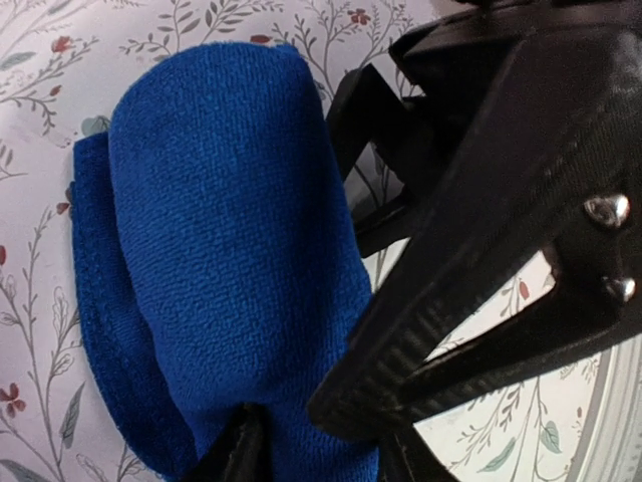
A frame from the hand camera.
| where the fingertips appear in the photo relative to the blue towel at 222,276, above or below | Below. |
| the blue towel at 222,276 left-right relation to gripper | Left. |
